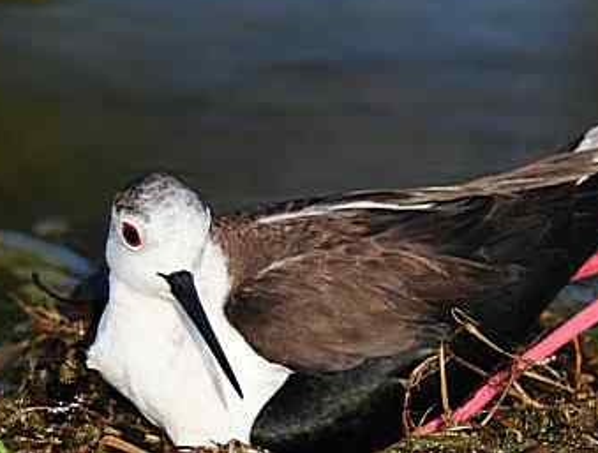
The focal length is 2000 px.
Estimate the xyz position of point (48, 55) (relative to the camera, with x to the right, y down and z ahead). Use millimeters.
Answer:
(-1005, -686, 8052)

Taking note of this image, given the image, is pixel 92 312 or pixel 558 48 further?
pixel 558 48

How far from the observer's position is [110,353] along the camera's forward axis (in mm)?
4973

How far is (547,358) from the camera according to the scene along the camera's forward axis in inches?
204

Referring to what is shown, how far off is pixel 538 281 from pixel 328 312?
57cm

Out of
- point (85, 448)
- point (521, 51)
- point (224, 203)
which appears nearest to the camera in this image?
point (85, 448)

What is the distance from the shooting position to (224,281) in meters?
4.97

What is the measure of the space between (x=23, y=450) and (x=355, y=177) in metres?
2.34

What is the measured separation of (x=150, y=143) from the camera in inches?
284

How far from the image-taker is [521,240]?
5.09 metres

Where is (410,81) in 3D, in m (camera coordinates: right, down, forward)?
(0.43, -0.56, 7.73)

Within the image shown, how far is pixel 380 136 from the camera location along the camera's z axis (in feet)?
23.7

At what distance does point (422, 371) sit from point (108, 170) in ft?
7.95

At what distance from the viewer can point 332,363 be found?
4.87m

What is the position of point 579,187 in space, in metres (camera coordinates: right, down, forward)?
(0.73, -0.10, 5.23)

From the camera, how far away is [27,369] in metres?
5.35

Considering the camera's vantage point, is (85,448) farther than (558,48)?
No

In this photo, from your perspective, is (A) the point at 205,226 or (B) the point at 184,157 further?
(B) the point at 184,157

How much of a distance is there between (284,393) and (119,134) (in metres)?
2.66

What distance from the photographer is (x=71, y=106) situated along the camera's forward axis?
759cm

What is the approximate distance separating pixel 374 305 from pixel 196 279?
0.44m

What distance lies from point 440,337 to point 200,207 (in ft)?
2.21

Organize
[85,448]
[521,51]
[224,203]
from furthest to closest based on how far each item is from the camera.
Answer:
[521,51] > [224,203] > [85,448]
